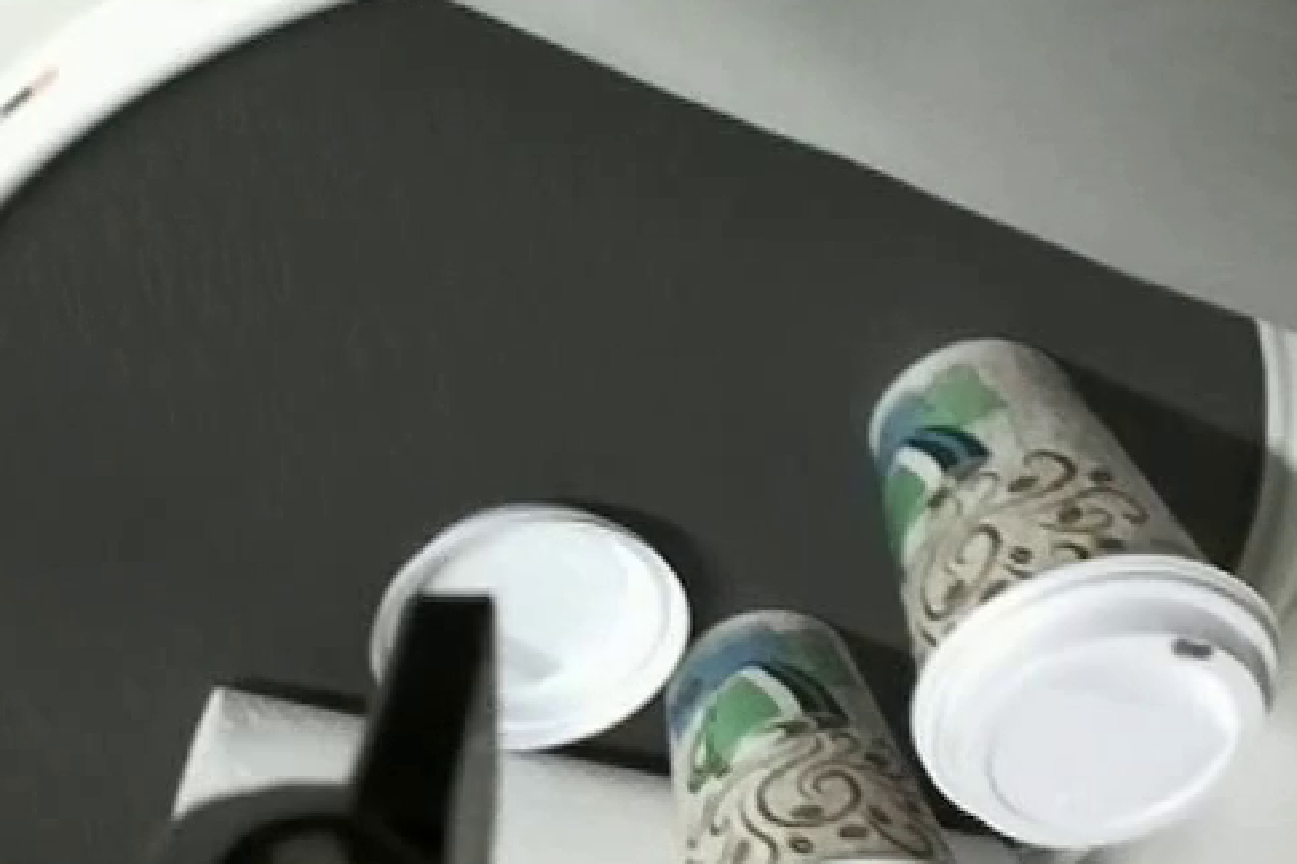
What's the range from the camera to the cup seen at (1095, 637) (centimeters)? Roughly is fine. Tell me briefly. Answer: Its depth is about 45 cm.
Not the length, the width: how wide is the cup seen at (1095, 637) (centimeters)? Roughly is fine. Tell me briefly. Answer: Around 8 cm, I'd say.
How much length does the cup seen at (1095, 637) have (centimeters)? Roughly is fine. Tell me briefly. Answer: Somewhere around 13 cm.
